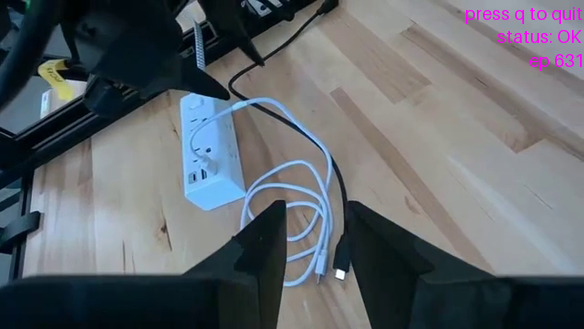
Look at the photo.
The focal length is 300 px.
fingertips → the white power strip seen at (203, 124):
9 inches
